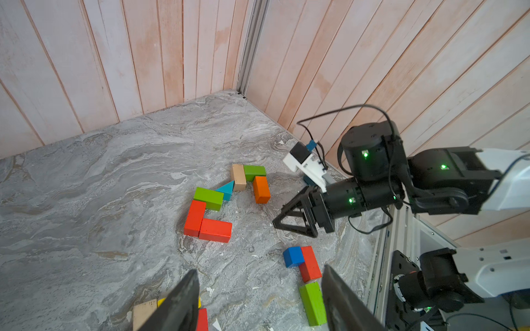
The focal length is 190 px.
How close are the fingertips to the orange brick at column 262, row 188, distance-wise in millimeters?
367
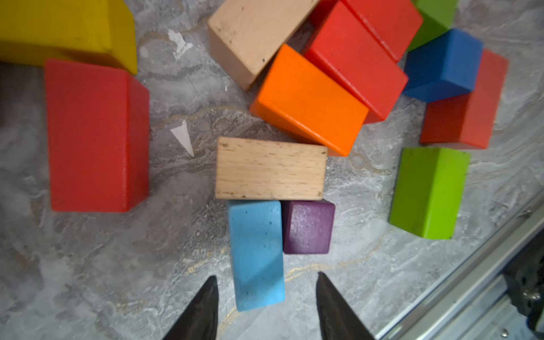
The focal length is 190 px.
How close are the fingertips to the light-blue brick at column 255, row 253, distance-wise in millimeters?
14
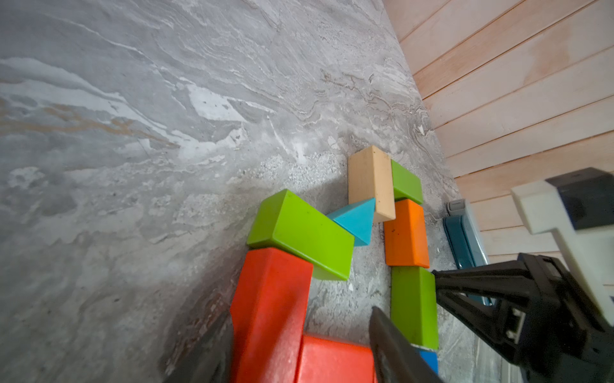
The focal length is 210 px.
How close are the fingertips to the red block at column 272, row 305, distance-wise in millimeters?
14
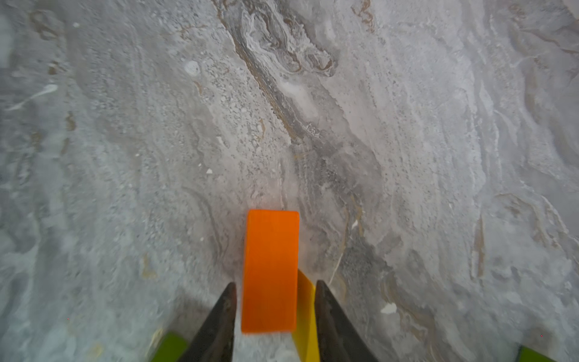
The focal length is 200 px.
How close are the fingertips to the yellow block at column 305, row 306, distance-wise in millimeters?
23
